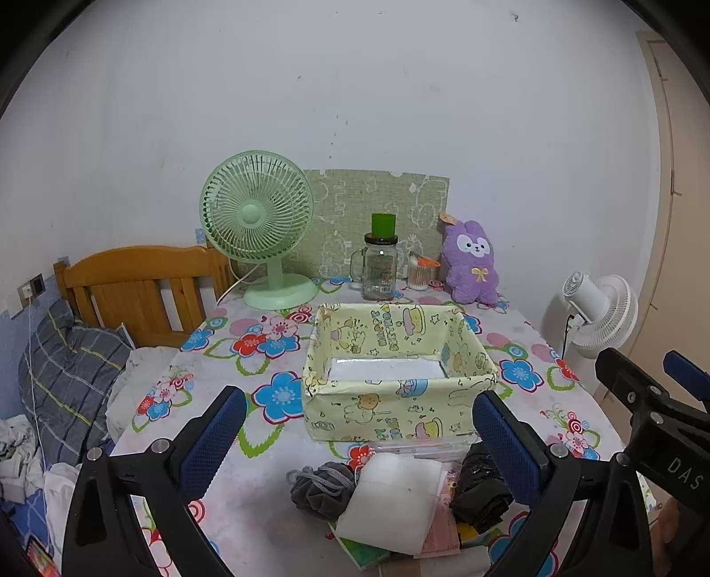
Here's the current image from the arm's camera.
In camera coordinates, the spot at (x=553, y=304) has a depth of 31.4 inches.
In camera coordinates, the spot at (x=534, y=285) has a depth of 30.0 inches.
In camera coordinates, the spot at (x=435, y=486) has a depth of 7.3 inches.
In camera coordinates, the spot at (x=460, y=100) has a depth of 20.1 inches.
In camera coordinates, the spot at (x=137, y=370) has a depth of 19.5 inches.
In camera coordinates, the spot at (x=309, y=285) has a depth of 24.8 inches.
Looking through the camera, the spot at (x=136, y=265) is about 25.4 inches away.
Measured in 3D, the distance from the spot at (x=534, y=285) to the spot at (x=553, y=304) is 5.4 inches.
